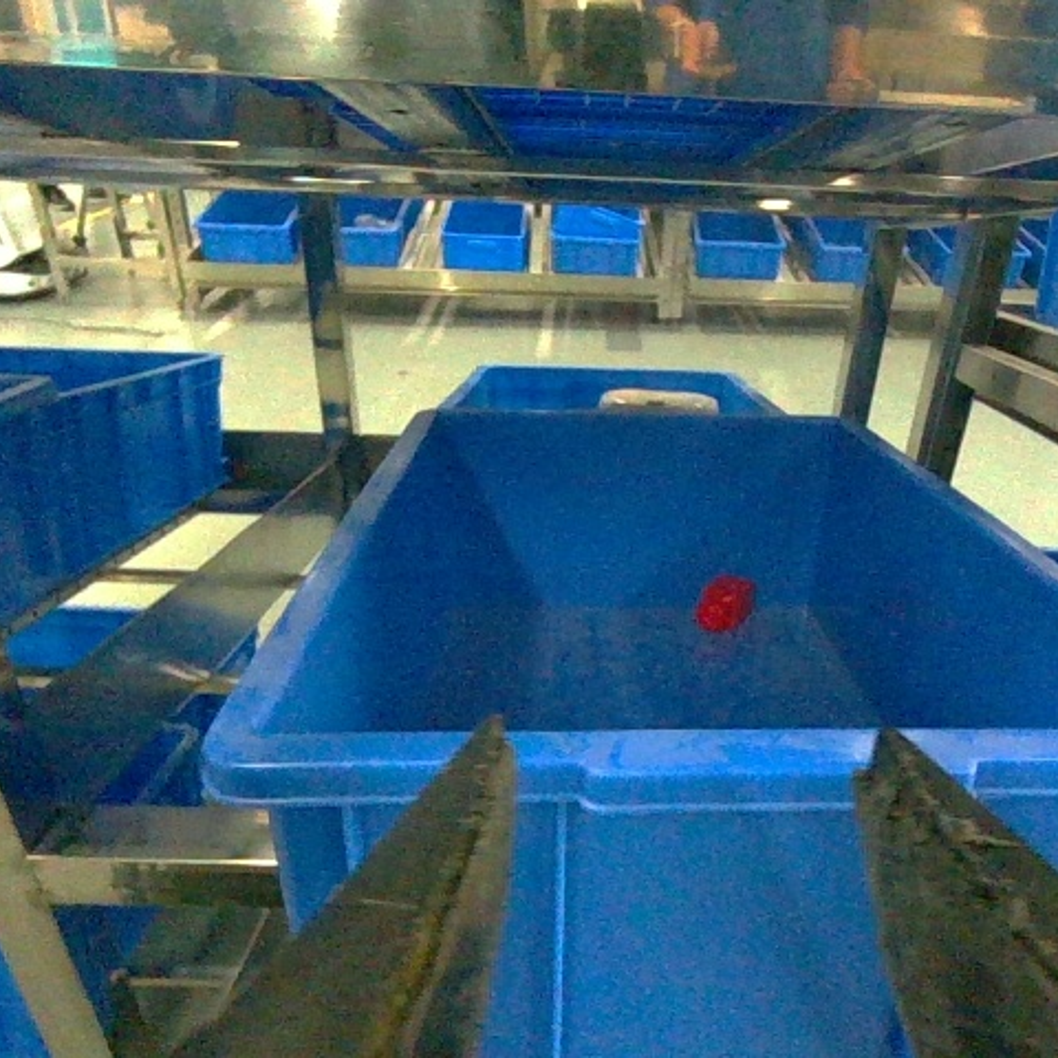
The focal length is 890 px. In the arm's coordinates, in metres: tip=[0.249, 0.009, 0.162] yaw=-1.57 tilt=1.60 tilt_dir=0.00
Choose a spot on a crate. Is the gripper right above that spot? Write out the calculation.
Crate: pixel (721, 761)
Spot straight below the gripper: below the image
Gap right in the image ≈ 0.029 m
Gap up in the image ≈ 0.128 m
Image right, in the arm's axes = (cos(yaw), sin(yaw)) = (cos(-1.57), sin(-1.57)) = (0.001, -1.000)
Image up, in the arm's axes = (-sin(yaw), cos(yaw)) = (1.000, 0.001)
Move = gap right · image right + gap up · image up = 0.029 · (0.001, -1.000) + 0.128 · (1.000, 0.001) = (0.128, -0.029) m
Goal = tip + move = (0.249, 0.009) + (0.128, -0.029) = (0.377, -0.020) m
Length of the move = √(0.128² + (-0.029)²) = 0.131 m
Lined up (within 0.02 m)? 0.131 ≥ 0.02, so no
